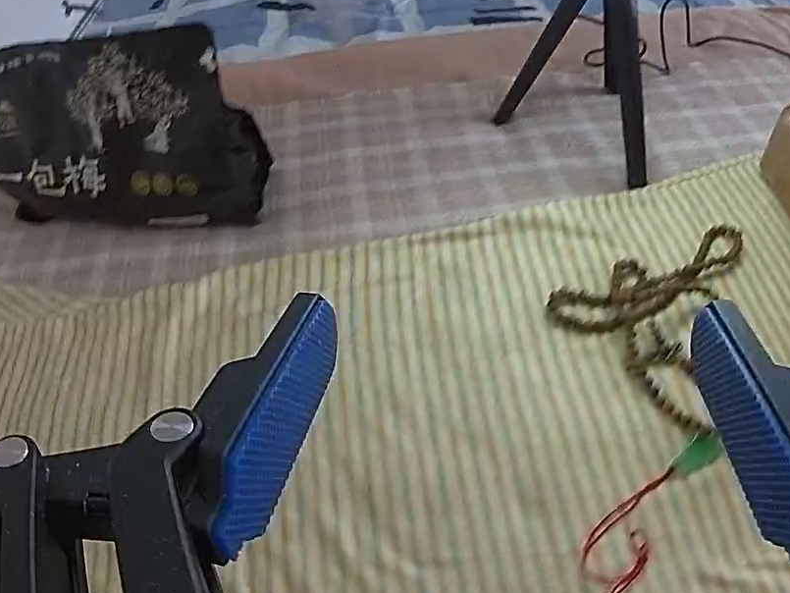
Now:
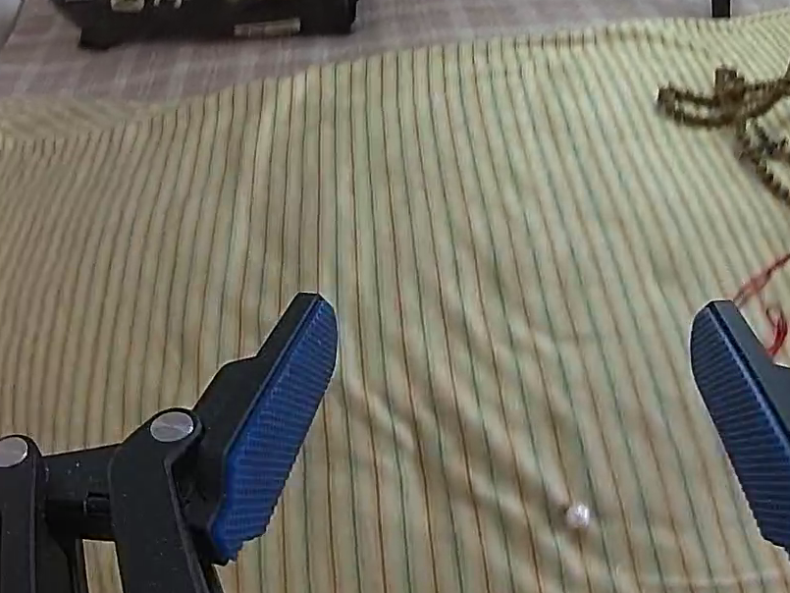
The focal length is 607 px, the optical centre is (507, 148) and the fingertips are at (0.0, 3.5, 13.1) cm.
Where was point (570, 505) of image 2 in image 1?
out of view
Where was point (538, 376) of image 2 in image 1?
out of view
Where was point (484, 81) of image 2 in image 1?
[374, 288]
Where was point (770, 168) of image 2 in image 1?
[658, 379]
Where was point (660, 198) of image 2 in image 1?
[535, 419]
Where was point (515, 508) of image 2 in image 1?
out of view
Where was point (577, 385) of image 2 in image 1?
out of view
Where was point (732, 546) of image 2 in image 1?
out of view
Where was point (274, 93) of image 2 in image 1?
[180, 298]
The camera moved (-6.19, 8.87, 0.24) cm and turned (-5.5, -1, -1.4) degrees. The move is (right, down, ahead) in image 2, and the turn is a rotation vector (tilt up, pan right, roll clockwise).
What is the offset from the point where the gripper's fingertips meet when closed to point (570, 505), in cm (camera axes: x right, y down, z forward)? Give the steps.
Same point in image 1: out of view, so can't triangulate
Depth ≈ 19.7 cm
Right of the camera ≈ 2.4 cm
Down from the camera ≈ 13.3 cm
Offset = (right, down, depth) - fingertips = (2.4, 13.3, 19.7) - (0.0, 3.5, 13.1) = (2.4, 9.8, 6.6) cm
Would closing now pinch that exact spot? no
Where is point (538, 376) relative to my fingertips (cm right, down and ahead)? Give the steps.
Same point in image 1: out of view, so can't triangulate
Depth ≈ 23.4 cm
Right of the camera ≈ 1.3 cm
Down from the camera ≈ 9.3 cm
Offset = (right, down, depth) - fingertips = (1.3, 9.3, 23.4) - (0.0, 3.5, 13.1) = (1.3, 5.8, 10.3) cm
Would closing now pinch that exact spot? no
